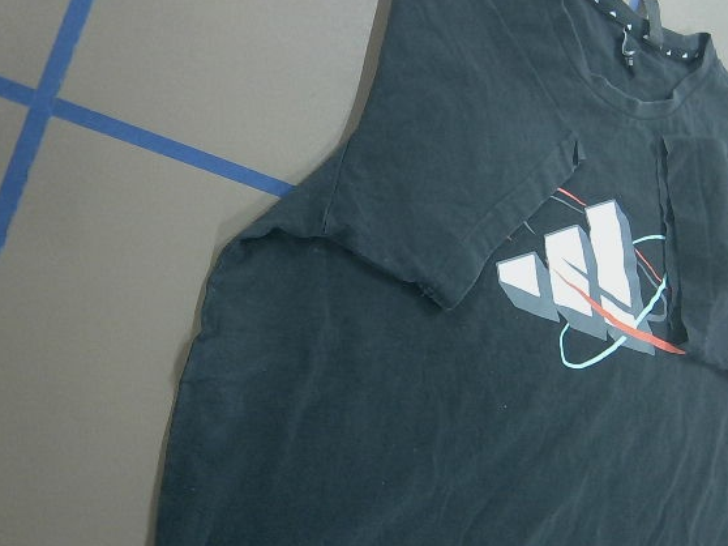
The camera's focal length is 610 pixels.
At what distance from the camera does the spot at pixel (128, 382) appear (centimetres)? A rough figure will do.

31 centimetres.

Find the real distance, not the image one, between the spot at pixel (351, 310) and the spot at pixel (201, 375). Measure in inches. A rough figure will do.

4 inches.

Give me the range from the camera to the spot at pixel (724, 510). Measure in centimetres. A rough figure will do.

51 centimetres.

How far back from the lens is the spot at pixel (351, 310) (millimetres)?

371 millimetres.

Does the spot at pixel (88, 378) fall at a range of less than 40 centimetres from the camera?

Yes.

